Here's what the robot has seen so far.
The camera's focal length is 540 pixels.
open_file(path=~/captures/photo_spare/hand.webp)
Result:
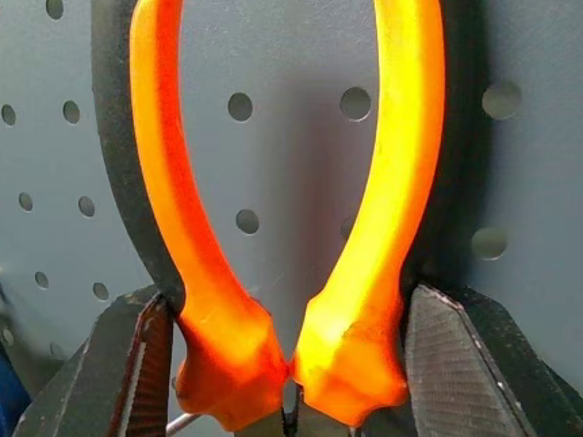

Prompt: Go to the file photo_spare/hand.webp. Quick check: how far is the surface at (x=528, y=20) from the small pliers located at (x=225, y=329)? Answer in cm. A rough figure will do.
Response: 7

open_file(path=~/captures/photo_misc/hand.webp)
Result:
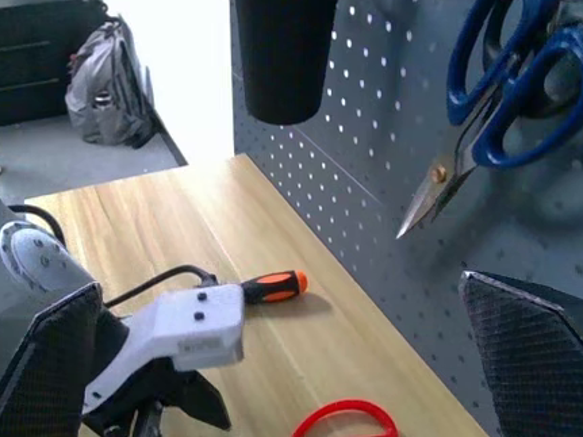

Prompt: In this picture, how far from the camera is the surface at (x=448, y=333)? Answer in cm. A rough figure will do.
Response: 41

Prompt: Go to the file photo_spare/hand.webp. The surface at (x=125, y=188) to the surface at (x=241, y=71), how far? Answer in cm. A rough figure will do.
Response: 4

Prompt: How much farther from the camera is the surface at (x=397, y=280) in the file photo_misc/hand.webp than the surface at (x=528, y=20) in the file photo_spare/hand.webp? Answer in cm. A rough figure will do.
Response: 37

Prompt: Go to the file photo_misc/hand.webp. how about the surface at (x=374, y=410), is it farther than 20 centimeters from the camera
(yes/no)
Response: Yes

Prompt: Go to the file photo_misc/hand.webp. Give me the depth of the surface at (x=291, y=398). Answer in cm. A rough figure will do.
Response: 40

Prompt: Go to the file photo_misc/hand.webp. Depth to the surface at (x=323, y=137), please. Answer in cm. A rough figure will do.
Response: 52

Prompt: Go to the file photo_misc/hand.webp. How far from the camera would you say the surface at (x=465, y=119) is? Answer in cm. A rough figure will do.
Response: 29

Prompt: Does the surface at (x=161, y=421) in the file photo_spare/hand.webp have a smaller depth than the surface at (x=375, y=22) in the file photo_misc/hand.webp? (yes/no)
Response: Yes

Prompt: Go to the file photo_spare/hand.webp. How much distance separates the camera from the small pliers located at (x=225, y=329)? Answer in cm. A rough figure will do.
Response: 9

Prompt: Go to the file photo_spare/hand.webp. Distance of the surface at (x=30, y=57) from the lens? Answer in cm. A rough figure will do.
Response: 13

